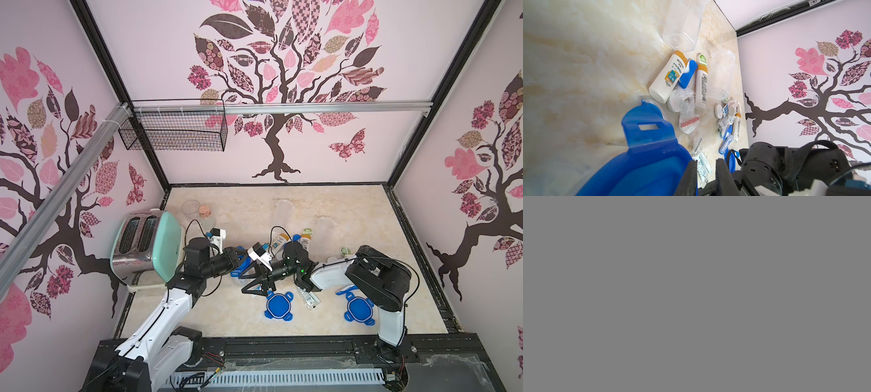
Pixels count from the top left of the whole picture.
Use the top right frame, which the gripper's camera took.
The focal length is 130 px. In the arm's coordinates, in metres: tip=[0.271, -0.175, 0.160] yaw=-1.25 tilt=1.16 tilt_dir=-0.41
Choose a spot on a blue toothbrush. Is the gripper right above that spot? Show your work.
Blue toothbrush: pixel (687, 73)
Going straight down, the gripper lands at: (609, 152)
Gap right in the picture: about 0.141 m
Gap up in the picture: about 0.159 m
Picture right, in the arm's axes = (cos(yaw), sin(yaw)) = (cos(-1.25), sin(-1.25)) = (0.315, -0.949)
Picture up, in the arm's axes = (-sin(yaw), cos(yaw)) = (0.949, 0.315)
Move = gap right * picture right + gap up * picture up = 0.141 * (0.315, -0.949) + 0.159 * (0.949, 0.315) = (0.195, -0.084) m
Goal = tip + move = (0.271, -0.175) + (0.195, -0.084) = (0.466, -0.259) m
Length of the move = sqrt(0.195^2 + (-0.084)^2) = 0.212 m
Lined up (within 0.02 m)? 0.212 >= 0.02, so no
